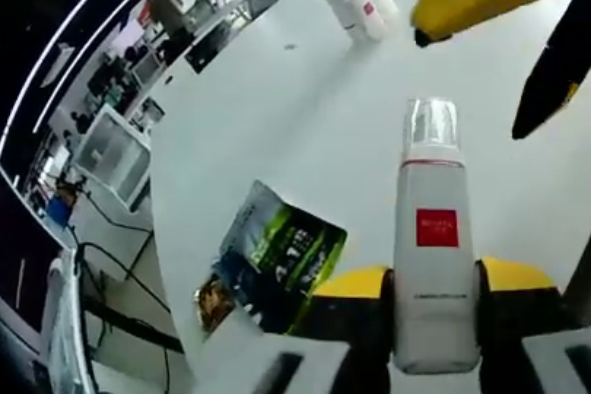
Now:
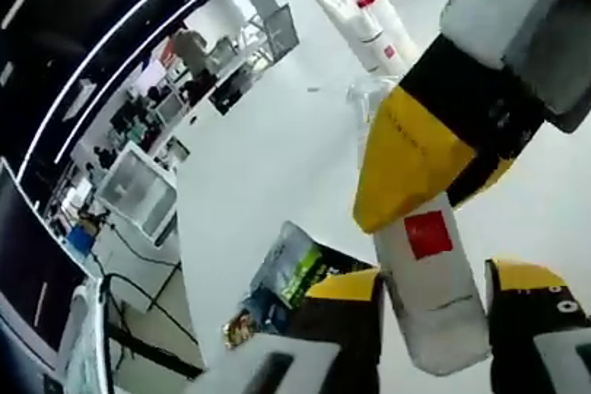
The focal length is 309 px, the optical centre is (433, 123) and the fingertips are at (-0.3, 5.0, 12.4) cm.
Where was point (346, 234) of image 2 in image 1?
[315, 194]
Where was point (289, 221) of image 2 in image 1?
[258, 180]
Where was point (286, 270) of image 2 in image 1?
[255, 232]
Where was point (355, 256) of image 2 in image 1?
[323, 217]
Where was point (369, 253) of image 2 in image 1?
[337, 214]
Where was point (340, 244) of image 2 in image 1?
[308, 205]
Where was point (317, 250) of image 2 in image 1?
[286, 211]
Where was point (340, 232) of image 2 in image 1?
[308, 193]
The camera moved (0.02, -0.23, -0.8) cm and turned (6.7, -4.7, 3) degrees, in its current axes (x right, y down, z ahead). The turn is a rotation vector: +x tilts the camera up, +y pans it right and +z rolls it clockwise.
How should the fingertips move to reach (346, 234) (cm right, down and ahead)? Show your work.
Same point in image 1: (315, 194)
Lens distortion: small
Without the rotation = (315, 194) rotated by (-6.7, 4.7, -3) degrees = (344, 236)
Disparity in x = 344 − 346 = -2 px, too small to triangulate
Estimated depth ≈ 27.2 cm
Right of the camera ≈ -8.3 cm
Down from the camera ≈ 10.6 cm
From the fingertips = (right, down, depth) − fingertips = (-8.3, 10.6, 27.2) − (-0.3, 5.0, 12.4) = (-8.0, 5.6, 14.8) cm
Would closing now pinch that exact spot? no
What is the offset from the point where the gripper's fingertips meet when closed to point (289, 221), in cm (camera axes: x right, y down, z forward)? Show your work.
Same point in image 1: (258, 180)
Lens distortion: too large to triangulate
Estimated depth ≈ 31.9 cm
Right of the camera ≈ -16.8 cm
Down from the camera ≈ 11.4 cm
From the fingertips = (right, down, depth) − fingertips = (-16.8, 11.4, 31.9) − (-0.3, 5.0, 12.4) = (-16.5, 6.4, 19.5) cm
Would closing now pinch that exact spot? no
